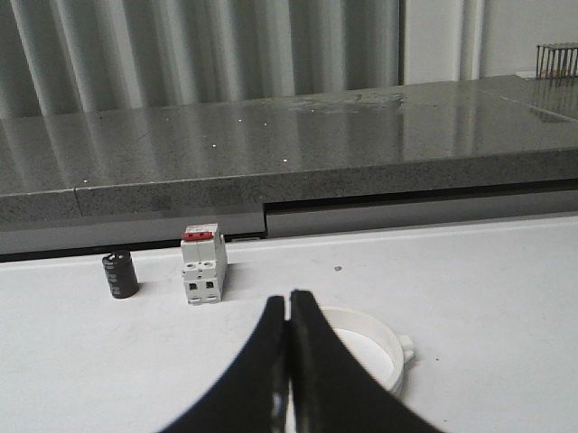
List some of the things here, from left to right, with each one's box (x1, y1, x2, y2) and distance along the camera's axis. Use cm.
black can: [102, 251, 139, 299], 48.8 cm
white box with red top: [181, 224, 228, 305], 46.8 cm
black wire basket: [536, 42, 578, 79], 103.3 cm

